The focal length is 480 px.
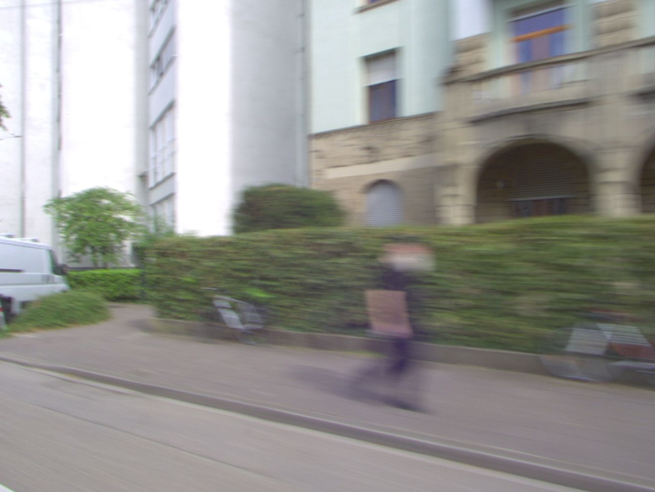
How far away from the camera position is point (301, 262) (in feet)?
26.8

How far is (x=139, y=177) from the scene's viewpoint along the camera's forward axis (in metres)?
25.2

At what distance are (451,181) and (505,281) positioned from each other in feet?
15.7

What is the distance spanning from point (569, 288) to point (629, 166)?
4109 millimetres

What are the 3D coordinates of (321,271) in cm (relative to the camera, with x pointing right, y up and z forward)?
(-10, -41, 796)

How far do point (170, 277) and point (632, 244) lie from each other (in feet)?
26.7

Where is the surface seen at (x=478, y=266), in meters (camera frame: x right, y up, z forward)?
(2.06, -0.27, 6.60)

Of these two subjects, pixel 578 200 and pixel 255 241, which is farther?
pixel 578 200

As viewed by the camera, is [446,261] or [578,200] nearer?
[446,261]

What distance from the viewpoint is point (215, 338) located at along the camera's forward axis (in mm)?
8541

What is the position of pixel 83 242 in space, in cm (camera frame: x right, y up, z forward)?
(-1020, 14, 1991)

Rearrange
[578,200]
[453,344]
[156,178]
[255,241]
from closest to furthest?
1. [453,344]
2. [255,241]
3. [578,200]
4. [156,178]

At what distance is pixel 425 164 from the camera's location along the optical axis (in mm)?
13329

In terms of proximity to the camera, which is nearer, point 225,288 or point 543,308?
point 543,308

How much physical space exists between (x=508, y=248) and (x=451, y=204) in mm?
4484

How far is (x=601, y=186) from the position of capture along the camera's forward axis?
920 cm

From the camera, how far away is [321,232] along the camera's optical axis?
8.22m

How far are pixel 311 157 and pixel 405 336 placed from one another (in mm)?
11222

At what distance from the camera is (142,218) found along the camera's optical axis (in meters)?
23.0

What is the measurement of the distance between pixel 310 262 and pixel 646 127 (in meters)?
6.59

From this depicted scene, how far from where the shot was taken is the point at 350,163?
48.0ft

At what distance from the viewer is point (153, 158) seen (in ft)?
78.8

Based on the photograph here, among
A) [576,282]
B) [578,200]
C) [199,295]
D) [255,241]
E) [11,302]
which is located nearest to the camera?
[576,282]
